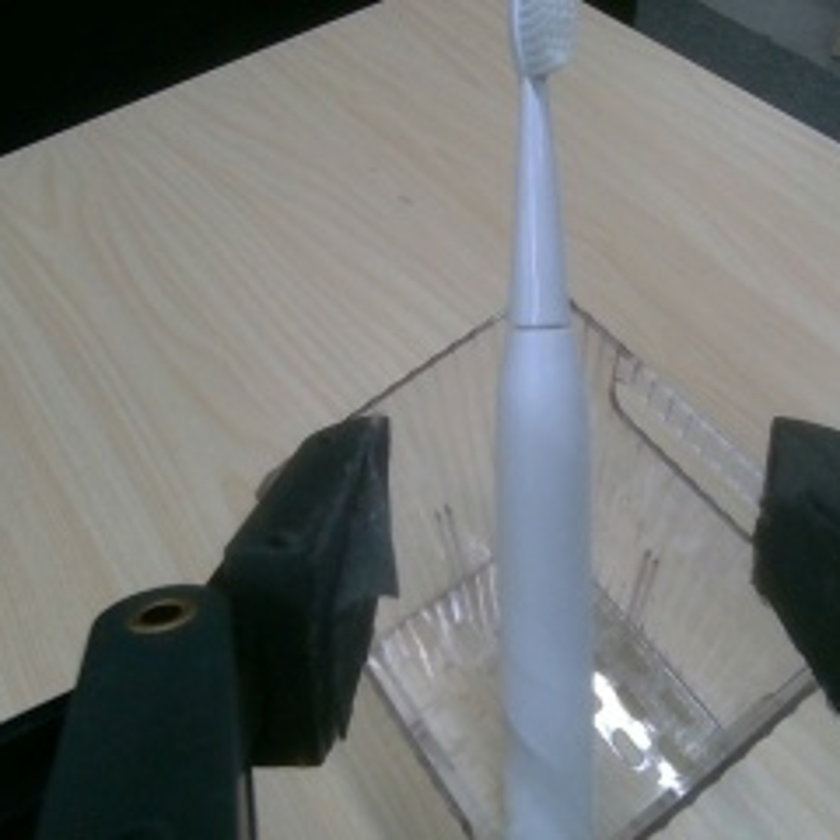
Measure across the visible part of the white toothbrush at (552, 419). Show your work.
Real span ≈ 2.1 cm
Edges: (500, 420), (587, 419)
Span in the image = √((587 − 500)² + (420 − 419)²) = 87 px
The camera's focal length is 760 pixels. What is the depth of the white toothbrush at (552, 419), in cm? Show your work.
Depth = focal length × real span / span in the image = 760 × 2.1 / 87 = 18.3 cm
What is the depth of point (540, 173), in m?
0.176
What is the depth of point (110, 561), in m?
0.282
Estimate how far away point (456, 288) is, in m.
0.354
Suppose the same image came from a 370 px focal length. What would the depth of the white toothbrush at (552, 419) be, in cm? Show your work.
Depth = focal length × real span / span in the image = 370 × 2.1 / 87 = 8.9 cm
